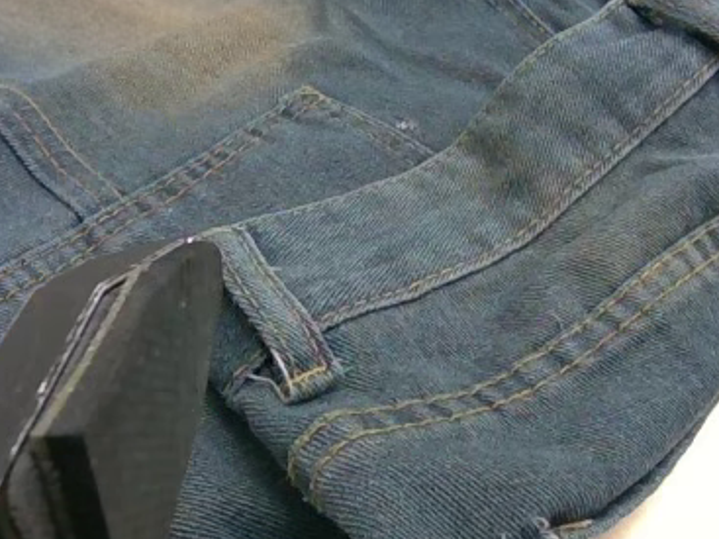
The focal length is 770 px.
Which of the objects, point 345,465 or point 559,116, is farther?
point 559,116

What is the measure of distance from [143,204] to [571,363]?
12.1 cm

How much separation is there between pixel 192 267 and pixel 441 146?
0.158 meters

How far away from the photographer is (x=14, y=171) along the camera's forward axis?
0.222 meters

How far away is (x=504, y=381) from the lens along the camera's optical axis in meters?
0.173

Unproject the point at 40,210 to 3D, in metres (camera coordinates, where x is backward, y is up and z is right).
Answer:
(-0.212, 0.016, -0.086)

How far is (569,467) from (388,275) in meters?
0.067

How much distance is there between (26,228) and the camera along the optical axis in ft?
0.682

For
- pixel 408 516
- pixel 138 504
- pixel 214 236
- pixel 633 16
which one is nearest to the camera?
pixel 138 504

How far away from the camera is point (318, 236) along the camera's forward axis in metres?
0.205

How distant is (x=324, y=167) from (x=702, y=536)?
0.458ft

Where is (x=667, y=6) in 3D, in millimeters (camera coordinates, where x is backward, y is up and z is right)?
(-253, 89, 104)

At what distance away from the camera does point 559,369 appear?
17.6 centimetres

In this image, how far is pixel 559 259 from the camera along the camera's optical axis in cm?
20.4

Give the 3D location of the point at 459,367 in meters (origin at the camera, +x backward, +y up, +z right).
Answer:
(-0.175, -0.022, 0.023)

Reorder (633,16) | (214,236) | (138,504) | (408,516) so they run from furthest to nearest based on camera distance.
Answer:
(633,16)
(214,236)
(408,516)
(138,504)

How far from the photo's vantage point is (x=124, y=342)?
0.235 feet

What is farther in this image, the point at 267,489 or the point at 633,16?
the point at 633,16

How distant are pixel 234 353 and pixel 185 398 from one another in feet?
0.299

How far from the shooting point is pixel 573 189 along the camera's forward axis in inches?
8.83

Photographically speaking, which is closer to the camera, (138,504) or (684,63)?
(138,504)

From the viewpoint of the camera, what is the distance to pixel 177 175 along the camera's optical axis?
0.734 ft

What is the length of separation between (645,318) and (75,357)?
153 mm
